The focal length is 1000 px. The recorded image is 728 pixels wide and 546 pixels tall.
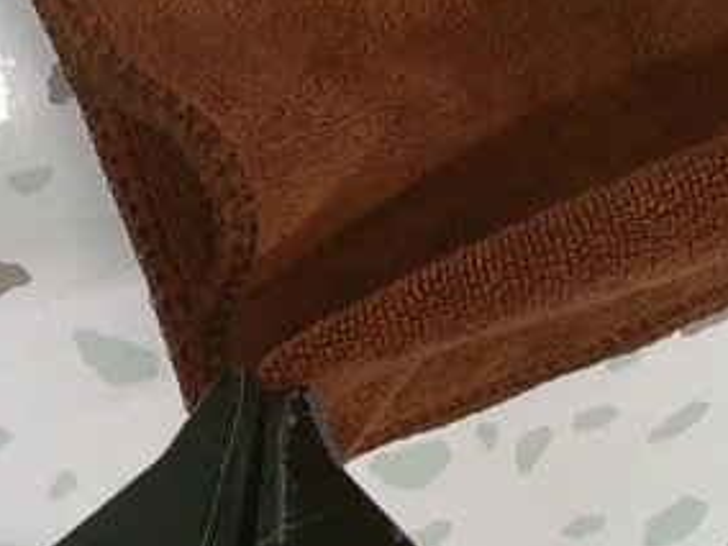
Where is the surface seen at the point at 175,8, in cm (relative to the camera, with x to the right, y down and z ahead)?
(-3.2, -4.4, 16.5)

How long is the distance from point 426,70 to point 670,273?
0.188 ft

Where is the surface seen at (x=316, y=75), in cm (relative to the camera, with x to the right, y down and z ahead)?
(-0.8, -3.5, 17.4)

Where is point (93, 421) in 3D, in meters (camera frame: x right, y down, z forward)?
(-0.059, 0.032, 0.217)

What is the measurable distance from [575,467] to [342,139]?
0.124 m

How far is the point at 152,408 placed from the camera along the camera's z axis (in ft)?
0.717

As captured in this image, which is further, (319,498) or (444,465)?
(444,465)

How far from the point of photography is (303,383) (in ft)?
0.462

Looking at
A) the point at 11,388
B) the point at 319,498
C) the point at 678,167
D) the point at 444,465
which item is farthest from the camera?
the point at 444,465

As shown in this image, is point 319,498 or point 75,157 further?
point 75,157

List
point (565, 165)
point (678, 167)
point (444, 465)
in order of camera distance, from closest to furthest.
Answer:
point (678, 167)
point (565, 165)
point (444, 465)

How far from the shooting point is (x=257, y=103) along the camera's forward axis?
0.169 meters

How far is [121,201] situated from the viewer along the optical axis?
0.169 meters

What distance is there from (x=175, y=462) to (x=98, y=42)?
0.084 meters

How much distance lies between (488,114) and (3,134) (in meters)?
0.089

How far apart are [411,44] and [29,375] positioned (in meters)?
0.104

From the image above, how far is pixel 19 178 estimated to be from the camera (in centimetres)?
18.6

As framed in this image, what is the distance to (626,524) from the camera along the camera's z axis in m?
0.272

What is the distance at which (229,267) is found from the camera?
166 millimetres

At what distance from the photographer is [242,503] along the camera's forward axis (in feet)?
0.311

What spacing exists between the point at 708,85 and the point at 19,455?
0.161 meters

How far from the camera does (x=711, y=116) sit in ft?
0.616

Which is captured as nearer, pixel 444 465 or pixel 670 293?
pixel 670 293
